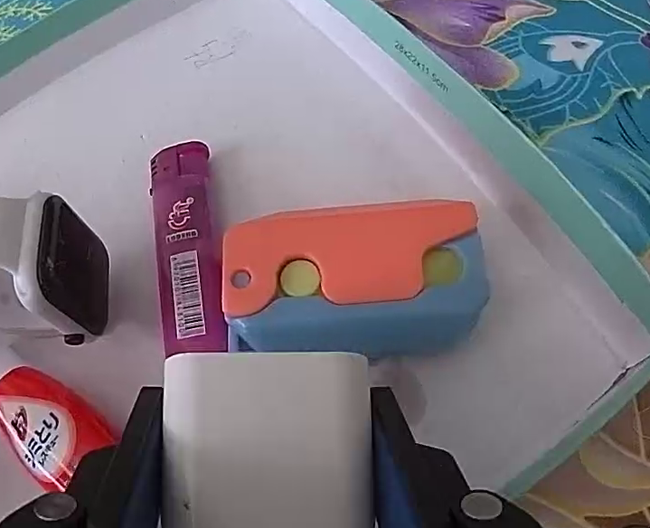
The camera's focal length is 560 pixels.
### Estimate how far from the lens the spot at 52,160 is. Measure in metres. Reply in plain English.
In this image, the depth of the spot at 52,160 is roughly 0.193 m.

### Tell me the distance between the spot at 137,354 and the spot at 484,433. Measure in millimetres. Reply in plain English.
Measured in 3D, the distance from the spot at 137,354 to the spot at 484,433 is 102 mm.

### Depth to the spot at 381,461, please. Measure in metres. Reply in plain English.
Along the camera's viewing axis, the spot at 381,461 is 0.099 m out.

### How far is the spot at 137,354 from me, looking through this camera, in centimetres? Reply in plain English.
The spot at 137,354 sits 15.7 cm from the camera.

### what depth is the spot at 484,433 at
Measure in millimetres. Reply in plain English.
The camera sees the spot at 484,433 at a depth of 142 mm.

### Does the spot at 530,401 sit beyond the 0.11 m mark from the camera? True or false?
true

